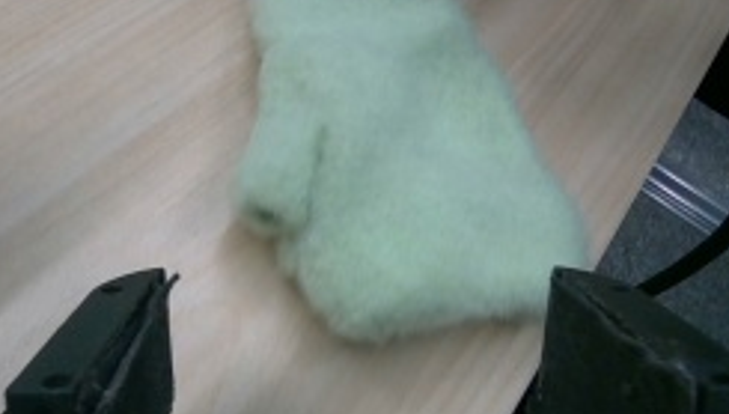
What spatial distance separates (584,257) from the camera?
0.505 ft

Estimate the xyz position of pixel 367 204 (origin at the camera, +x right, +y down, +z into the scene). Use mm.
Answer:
(0, 0, 138)

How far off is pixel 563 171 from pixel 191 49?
112 millimetres

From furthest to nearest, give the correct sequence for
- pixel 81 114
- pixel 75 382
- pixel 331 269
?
pixel 81 114
pixel 331 269
pixel 75 382

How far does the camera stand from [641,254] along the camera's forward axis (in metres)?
1.056

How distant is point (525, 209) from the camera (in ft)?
0.496

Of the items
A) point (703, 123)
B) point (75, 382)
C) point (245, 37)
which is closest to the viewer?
point (75, 382)

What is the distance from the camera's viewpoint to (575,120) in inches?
8.23

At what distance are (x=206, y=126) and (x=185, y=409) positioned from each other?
0.074 metres

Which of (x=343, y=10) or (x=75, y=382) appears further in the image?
(x=343, y=10)

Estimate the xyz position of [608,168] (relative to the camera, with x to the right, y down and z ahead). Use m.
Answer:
(0.072, -0.011, 0.201)

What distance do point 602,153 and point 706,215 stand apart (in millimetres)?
1062

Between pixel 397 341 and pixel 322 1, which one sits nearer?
pixel 397 341

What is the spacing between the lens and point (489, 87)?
6.75 inches

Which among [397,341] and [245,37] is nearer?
[397,341]

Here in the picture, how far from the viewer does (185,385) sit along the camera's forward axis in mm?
127

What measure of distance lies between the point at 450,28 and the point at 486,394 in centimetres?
9.5

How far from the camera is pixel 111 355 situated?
2.80 inches

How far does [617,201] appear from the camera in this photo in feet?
0.638

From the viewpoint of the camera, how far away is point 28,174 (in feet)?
0.469

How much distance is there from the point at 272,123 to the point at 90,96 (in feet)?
0.170

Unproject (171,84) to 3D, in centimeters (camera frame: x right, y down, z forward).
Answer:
(-5.1, -3.2, 17.0)

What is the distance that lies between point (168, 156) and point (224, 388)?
6.1cm
